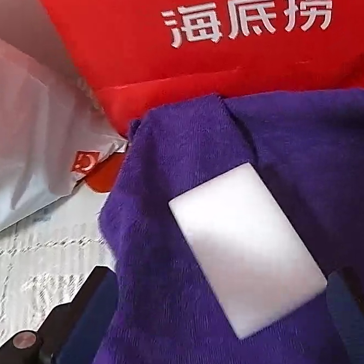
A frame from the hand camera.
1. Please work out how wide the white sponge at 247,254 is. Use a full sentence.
The white sponge at 247,254 has a width of 1.9 in.
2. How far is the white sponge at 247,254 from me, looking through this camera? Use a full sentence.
The range from the camera to the white sponge at 247,254 is 6.2 in.
